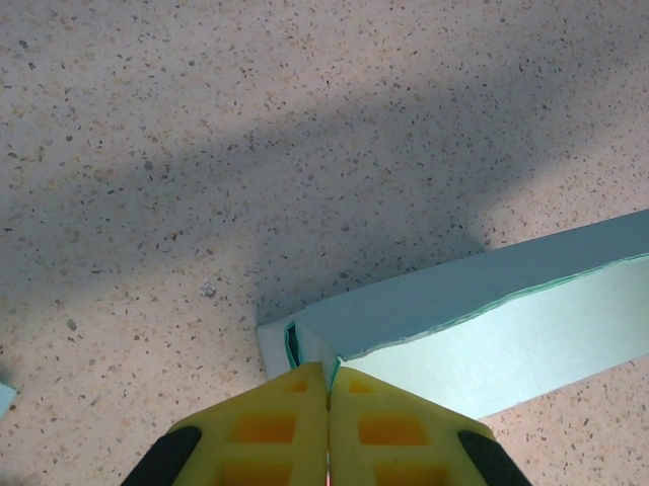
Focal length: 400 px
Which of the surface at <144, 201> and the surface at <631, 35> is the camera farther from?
surface at <631, 35>
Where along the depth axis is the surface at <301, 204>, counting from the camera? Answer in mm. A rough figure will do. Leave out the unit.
220
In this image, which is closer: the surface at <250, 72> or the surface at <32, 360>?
surface at <32, 360>
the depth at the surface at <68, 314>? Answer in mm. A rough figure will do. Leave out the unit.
185
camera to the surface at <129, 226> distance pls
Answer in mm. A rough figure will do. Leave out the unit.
196
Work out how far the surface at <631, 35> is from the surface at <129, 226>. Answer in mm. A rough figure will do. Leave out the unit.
385
